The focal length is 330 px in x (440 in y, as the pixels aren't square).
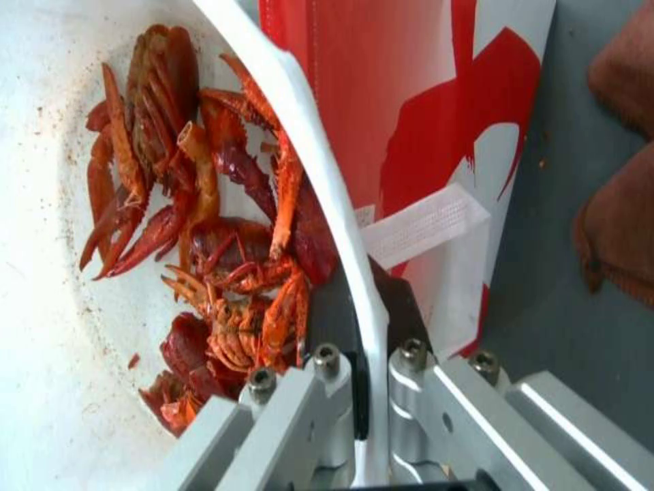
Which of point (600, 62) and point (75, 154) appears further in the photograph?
point (600, 62)

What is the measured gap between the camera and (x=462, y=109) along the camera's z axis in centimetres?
24.5

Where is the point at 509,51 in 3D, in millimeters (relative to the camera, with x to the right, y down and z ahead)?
(150, -119, 270)

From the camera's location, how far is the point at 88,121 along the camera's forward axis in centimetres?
17.1

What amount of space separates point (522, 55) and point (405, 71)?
0.488 ft

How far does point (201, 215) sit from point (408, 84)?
5.40 inches

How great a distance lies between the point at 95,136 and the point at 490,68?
10.71 inches

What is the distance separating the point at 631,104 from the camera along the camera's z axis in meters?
0.275

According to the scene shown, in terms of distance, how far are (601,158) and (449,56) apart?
20.0 centimetres

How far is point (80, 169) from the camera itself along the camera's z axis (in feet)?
0.585

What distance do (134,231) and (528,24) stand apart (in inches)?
12.65

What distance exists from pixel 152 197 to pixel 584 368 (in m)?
0.393

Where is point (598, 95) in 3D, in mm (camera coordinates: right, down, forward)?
(249, -104, 302)

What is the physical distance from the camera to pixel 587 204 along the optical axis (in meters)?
0.314

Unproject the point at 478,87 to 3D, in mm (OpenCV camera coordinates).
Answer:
(116, -91, 254)

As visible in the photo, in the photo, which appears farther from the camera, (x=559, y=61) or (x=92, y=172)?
(x=559, y=61)

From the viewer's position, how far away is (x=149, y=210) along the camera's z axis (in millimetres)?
179

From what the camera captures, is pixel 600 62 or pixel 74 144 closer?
pixel 74 144

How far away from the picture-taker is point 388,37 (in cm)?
18.9

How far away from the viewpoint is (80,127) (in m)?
0.172

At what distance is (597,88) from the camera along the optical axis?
0.298 meters
